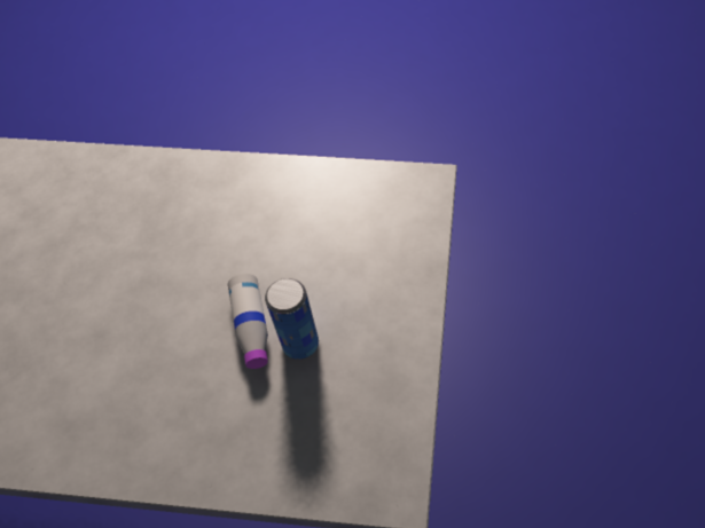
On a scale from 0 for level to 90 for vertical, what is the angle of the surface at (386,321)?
Around 0°.
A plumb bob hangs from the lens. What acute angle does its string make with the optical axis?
Around 35°.
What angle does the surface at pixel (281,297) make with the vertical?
Around 90°.
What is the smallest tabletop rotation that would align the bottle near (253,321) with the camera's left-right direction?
Around 77°.
